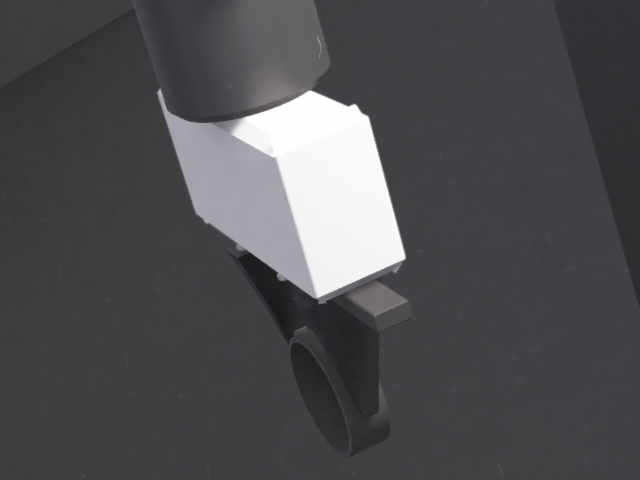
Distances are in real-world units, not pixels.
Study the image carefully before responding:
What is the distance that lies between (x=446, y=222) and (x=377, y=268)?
1693 mm

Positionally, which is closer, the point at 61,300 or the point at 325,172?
the point at 325,172

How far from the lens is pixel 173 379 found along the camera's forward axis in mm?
2075

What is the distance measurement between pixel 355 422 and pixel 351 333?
0.116 feet

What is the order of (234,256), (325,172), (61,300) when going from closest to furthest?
(325,172), (234,256), (61,300)

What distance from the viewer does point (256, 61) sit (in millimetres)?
436

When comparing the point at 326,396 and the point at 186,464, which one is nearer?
the point at 326,396

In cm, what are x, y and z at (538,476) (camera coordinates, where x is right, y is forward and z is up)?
(24.7, 175.1, -26.8)

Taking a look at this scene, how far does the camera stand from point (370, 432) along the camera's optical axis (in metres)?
0.491

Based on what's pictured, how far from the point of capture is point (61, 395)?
212.6 cm

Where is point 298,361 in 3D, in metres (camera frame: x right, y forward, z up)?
(-0.007, 0.518, -0.041)

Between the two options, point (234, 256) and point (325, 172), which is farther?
point (234, 256)

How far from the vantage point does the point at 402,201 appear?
2.191m

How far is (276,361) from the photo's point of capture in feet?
6.673

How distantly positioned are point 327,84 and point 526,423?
83.5cm

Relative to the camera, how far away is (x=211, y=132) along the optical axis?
464mm

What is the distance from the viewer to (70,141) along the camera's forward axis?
2.598 metres

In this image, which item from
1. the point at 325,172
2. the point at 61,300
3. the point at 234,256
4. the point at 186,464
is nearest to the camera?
the point at 325,172

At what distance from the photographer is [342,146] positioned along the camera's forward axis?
0.426 m

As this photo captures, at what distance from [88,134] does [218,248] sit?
0.461m

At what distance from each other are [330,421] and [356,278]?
0.096 meters

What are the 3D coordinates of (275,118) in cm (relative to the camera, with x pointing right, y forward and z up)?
(-1.3, 43.6, 3.4)

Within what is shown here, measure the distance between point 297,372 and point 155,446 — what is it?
4.928 feet
